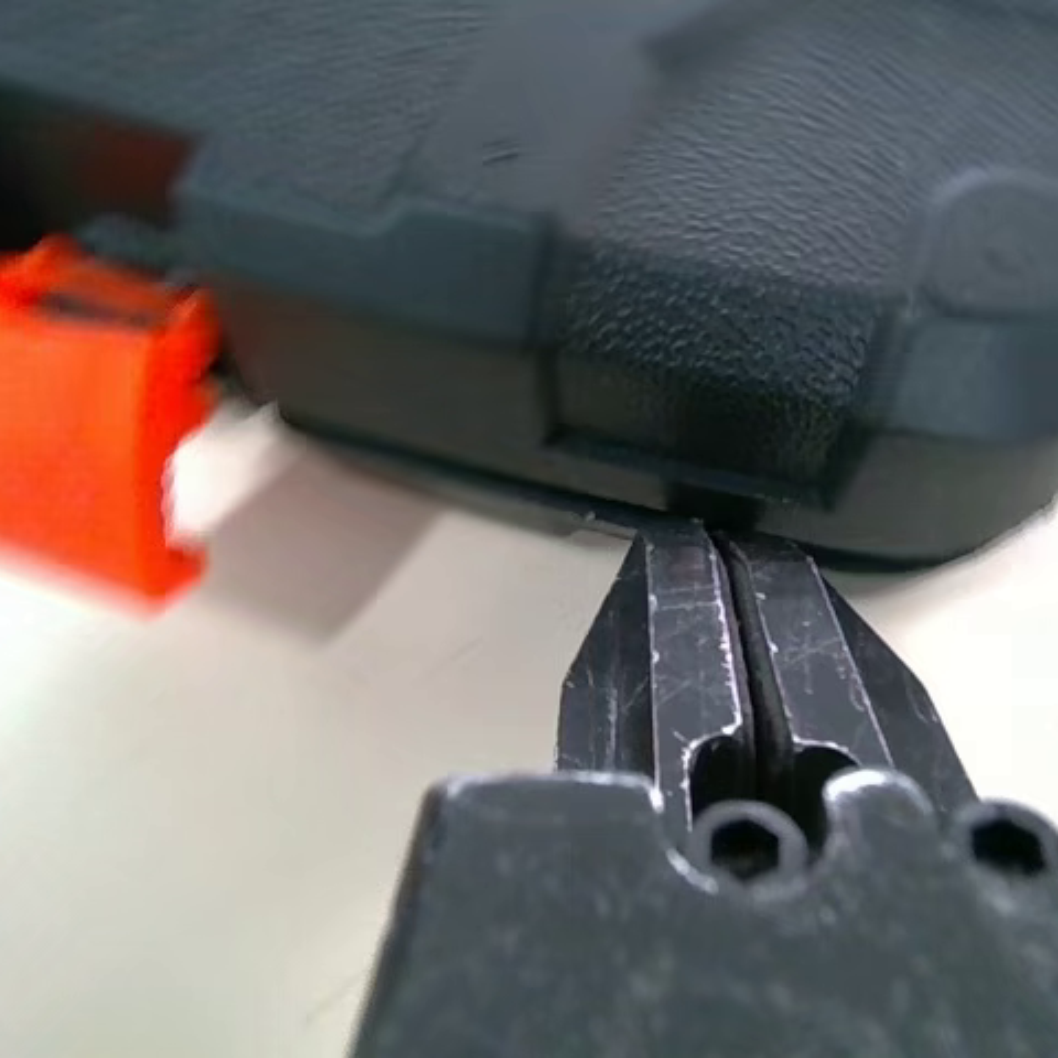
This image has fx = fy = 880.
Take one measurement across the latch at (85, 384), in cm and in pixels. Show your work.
True span: about 3.9 cm
Opposite edges: (85, 256), (85, 585)
Span in the image = 585 - 256 = 329 px
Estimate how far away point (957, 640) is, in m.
0.110
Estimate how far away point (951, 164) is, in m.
0.087
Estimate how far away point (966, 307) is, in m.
0.080
